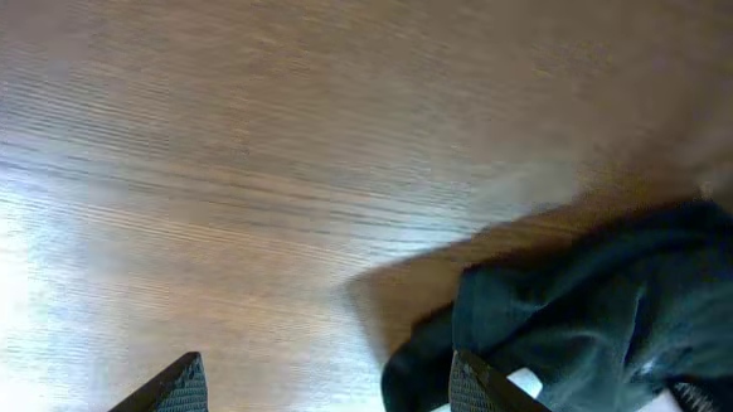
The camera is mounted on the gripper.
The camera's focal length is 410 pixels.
Input: Determine whether the dark fabric located at 611,319 is positioned to the right of the gripper in the frame. Reply YES or NO.
Output: YES
Input: Checking: how far is the dark fabric located at 611,319 from my camera right now?
Output: about 9.3 in
